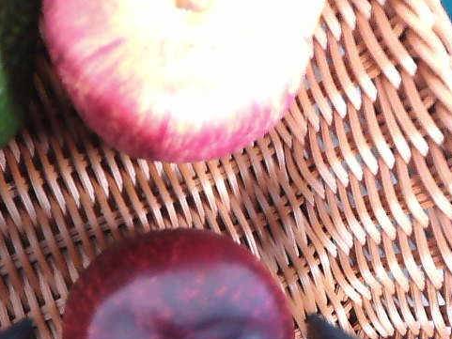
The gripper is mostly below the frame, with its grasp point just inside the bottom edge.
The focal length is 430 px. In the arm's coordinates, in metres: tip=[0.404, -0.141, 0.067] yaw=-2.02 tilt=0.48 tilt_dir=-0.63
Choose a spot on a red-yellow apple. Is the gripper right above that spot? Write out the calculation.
Red-yellow apple: at (182, 69)
Going straight down, the gripper lands at: (174, 327)
Gap right in the image ≈ -0.002 m
Gap up in the image ≈ 0.059 m
Image right, in the arm's axes = (cos(yaw), sin(yaw)) = (cos(-2.02), sin(-2.02)) = (-0.434, -0.901)
Image up, in the arm's axes = (-sin(yaw), cos(yaw)) = (0.901, -0.434)
Move = gap right · image right + gap up · image up = -0.002 · (-0.434, -0.901) + 0.059 · (0.901, -0.434) = (0.054, -0.024) m
Target = tip + move = (0.404, -0.141) + (0.054, -0.024) = (0.458, -0.165) m
Distance to move = √(0.054² + (-0.024)²) = 0.059 m
Lined up (within 0.02 m)? 0.059 ≥ 0.02, so no
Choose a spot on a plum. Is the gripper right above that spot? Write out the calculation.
Plum: at (179, 338)
Going straight down, the gripper lands at: (174, 327)
Gap right in the image ≈ -0.003 m
Gap up in the image ≈ 0.001 m
Image right, in the arm's axes = (cos(yaw), sin(yaw)) = (cos(-2.02), sin(-2.02)) = (-0.434, -0.901)
Image up, in the arm's axes = (-sin(yaw), cos(yaw)) = (0.901, -0.434)
Move = gap right · image right + gap up · image up = -0.003 · (-0.434, -0.901) + 0.001 · (0.901, -0.434) = (0.002, 0.002) m
Target = tip + move = (0.404, -0.141) + (0.002, 0.002) = (0.406, -0.139) m
Distance to move = √(0.002² + 0.002²) = 0.003 m
Lined up (within 0.02 m)? 0.003 < 0.02, so yes
